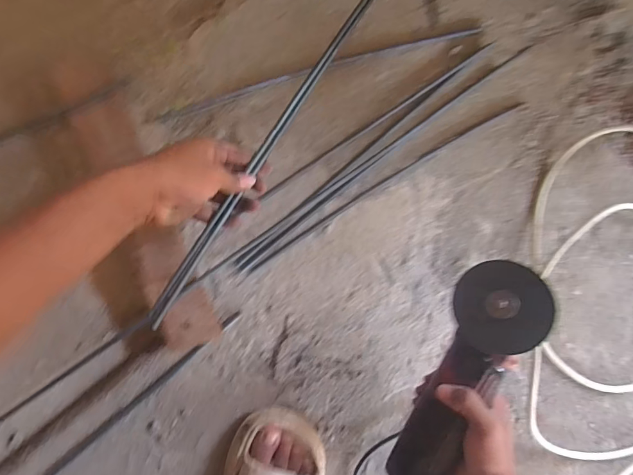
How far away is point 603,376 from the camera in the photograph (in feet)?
1.822

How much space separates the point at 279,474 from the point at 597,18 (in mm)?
775

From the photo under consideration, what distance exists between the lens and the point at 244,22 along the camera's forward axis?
0.500 meters

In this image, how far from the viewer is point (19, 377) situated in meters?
0.438

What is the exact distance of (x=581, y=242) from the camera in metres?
0.564

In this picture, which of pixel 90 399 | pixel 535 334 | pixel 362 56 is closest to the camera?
pixel 535 334

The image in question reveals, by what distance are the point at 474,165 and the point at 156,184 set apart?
435 millimetres

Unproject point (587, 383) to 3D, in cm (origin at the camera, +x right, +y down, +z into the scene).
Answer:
(40.1, 21.6, 55.2)

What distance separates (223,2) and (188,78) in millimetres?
116

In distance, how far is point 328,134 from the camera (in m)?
0.507

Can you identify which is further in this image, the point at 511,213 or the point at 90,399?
the point at 511,213

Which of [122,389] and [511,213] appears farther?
[511,213]

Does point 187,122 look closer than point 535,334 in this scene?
No

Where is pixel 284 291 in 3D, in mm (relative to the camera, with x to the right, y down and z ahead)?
(-42, 71, 494)

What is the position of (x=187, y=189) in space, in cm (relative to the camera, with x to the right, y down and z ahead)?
(-11.6, -4.3, 33.4)

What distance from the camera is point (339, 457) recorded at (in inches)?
19.51

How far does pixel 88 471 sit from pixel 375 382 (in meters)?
0.368

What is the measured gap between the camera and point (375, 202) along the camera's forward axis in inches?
20.38

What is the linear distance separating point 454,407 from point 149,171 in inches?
14.58

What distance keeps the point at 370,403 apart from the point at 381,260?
0.193 m

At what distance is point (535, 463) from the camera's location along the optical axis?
1.738ft

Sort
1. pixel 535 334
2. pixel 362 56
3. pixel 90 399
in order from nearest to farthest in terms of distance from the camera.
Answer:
pixel 535 334 → pixel 90 399 → pixel 362 56

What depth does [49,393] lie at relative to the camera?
438mm
